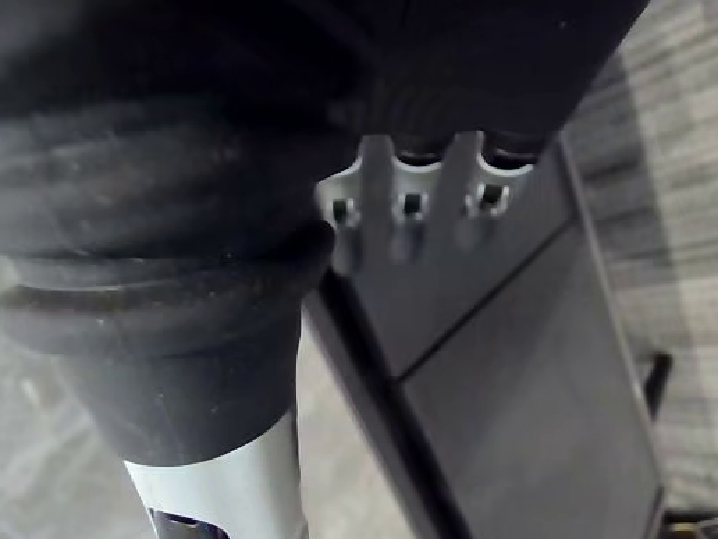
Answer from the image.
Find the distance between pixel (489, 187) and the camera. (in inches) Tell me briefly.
In camera coordinates, pixel (489, 187) has a depth of 5.9 in.
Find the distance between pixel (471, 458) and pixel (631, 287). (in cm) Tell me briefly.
The segment joining pixel (471, 458) and pixel (631, 287) has a length of 50.8 cm.
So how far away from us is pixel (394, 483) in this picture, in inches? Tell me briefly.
The distance between the lens and pixel (394, 483) is 9.1 in.
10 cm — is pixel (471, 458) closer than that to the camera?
No
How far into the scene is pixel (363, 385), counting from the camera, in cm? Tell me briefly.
Pixel (363, 385) lies at roughly 22.9 cm from the camera.
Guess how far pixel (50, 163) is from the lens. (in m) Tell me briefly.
The z-distance from the camera to pixel (50, 163) is 0.044 m.
